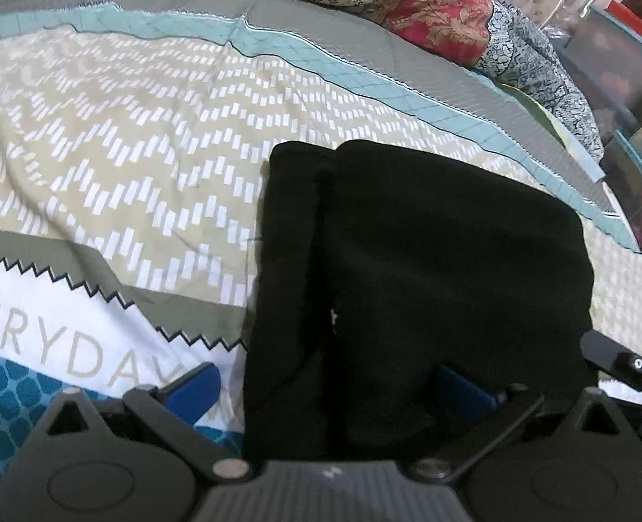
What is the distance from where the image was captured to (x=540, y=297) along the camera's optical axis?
12.9cm

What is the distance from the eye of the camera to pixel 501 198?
0.146 metres

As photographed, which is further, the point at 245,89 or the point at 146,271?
the point at 245,89

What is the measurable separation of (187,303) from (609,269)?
0.549 m

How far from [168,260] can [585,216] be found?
2.007 feet

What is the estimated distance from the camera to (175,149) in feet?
0.610

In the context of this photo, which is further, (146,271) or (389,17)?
(389,17)

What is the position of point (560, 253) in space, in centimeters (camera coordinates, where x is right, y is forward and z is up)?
(11.7, 13.8, 0.6)

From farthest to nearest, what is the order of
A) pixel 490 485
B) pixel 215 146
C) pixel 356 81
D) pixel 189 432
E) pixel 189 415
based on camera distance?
pixel 356 81, pixel 215 146, pixel 189 415, pixel 189 432, pixel 490 485

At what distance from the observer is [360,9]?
19.15 inches

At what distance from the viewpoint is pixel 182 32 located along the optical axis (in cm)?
28.0

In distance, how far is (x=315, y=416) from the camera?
117mm

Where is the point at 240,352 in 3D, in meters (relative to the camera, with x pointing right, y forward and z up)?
(-0.035, 0.140, -0.038)

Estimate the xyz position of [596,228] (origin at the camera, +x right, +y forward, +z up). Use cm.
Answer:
(47.8, 45.3, 6.6)

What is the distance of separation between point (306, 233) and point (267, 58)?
0.241 meters

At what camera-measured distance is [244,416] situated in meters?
0.120

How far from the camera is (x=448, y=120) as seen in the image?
39.3cm

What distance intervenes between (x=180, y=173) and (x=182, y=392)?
127 millimetres

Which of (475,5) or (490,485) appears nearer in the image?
(490,485)

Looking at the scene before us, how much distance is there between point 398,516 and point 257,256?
14.3cm

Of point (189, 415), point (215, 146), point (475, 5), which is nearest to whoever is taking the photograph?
point (189, 415)

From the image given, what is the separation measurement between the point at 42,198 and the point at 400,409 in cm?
18.9

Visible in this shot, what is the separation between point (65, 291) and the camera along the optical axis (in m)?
0.117
